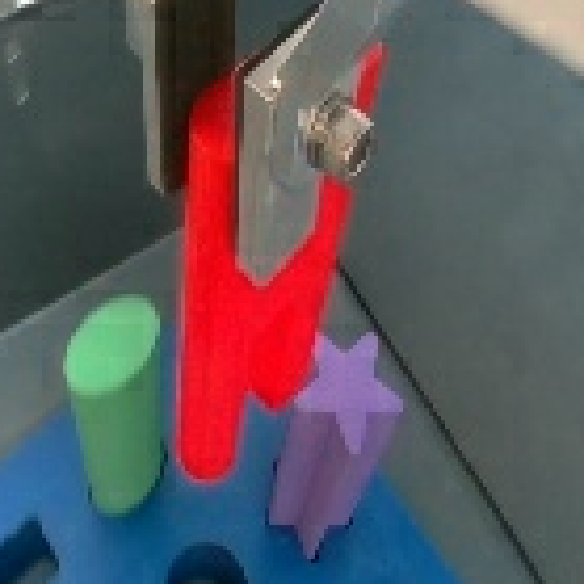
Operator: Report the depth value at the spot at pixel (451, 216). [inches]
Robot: The depth is 17.3 inches.
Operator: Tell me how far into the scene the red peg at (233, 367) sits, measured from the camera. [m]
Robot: 0.180 meters, roughly.
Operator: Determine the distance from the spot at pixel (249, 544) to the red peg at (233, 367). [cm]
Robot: The distance is about 17.7 centimeters.
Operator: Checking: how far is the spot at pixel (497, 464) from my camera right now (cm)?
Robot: About 41.6 centimeters.
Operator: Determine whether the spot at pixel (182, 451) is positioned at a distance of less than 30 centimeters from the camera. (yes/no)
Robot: yes
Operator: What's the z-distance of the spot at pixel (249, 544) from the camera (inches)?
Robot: 13.2 inches, roughly.
